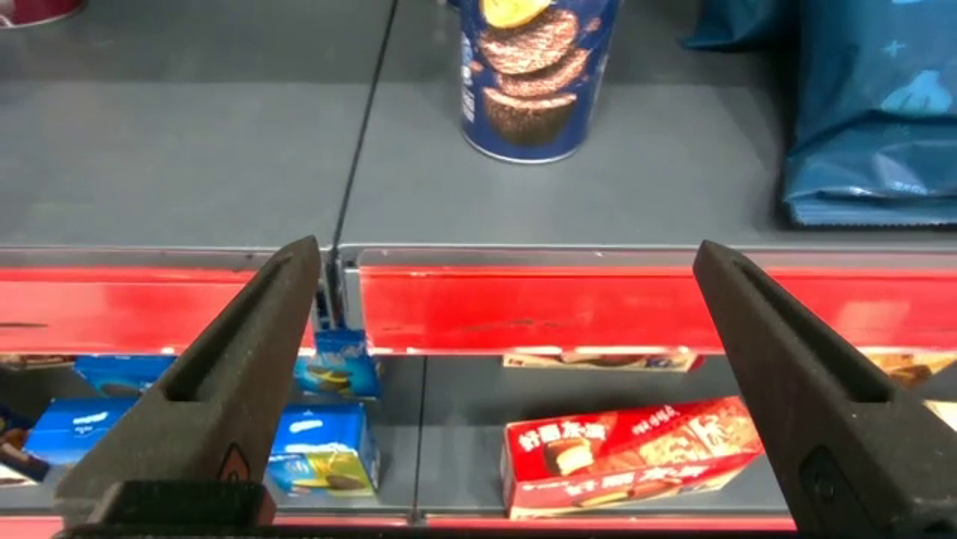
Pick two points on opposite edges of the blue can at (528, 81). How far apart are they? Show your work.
Actual span ~ 6.5 cm
Opposite edges: (462, 81), (600, 81)
Span in the image = 600 - 462 = 138 px
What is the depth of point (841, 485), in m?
0.073
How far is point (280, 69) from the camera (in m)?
0.300
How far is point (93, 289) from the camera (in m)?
0.202
